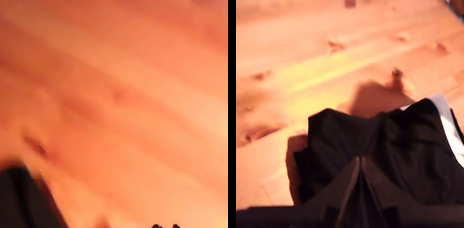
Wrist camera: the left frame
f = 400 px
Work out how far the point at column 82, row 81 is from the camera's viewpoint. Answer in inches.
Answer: 17.4 inches
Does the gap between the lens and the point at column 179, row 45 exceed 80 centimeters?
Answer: No
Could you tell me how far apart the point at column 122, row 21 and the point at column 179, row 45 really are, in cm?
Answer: 7.9 centimeters
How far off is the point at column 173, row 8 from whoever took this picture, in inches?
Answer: 18.8 inches
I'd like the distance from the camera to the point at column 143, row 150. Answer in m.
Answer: 0.379 meters
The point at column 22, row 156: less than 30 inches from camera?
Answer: Yes
